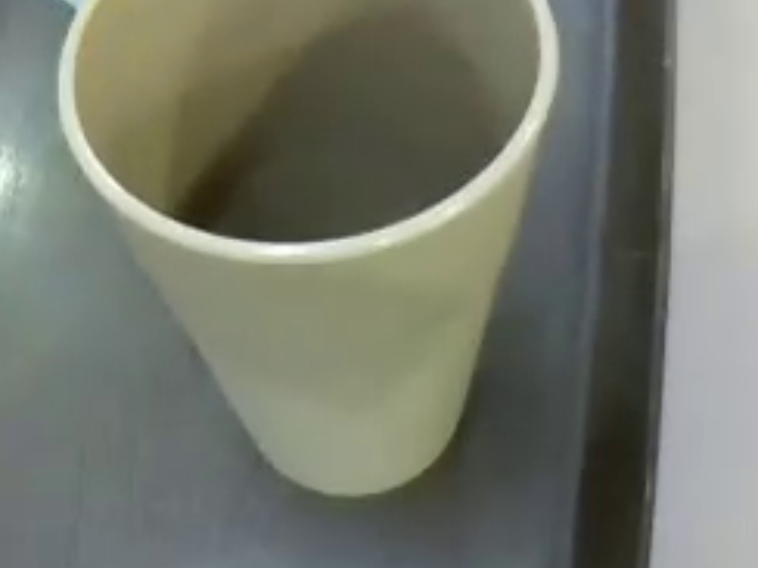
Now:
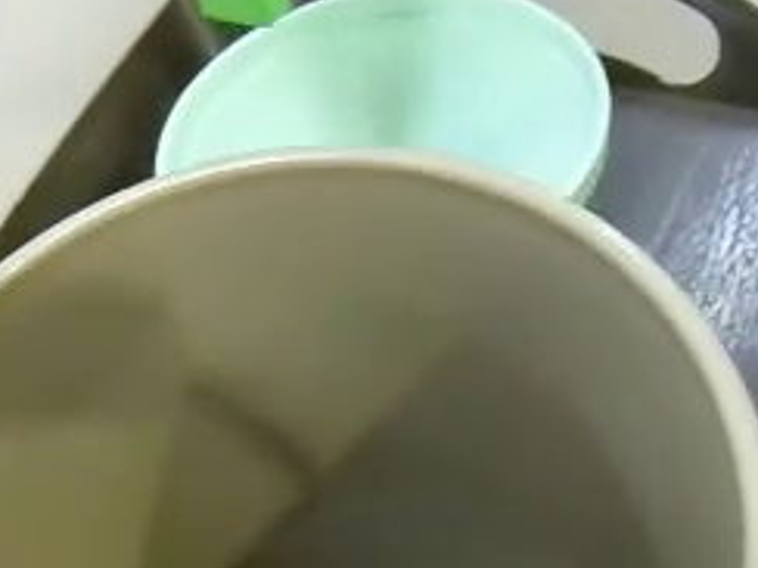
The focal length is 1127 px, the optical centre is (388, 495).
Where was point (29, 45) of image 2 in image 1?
out of view
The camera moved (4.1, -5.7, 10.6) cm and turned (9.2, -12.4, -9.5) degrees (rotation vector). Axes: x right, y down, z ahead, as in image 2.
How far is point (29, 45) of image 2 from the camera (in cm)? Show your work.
Match in image 1: out of view, so can't triangulate
Depth ≈ 41.8 cm
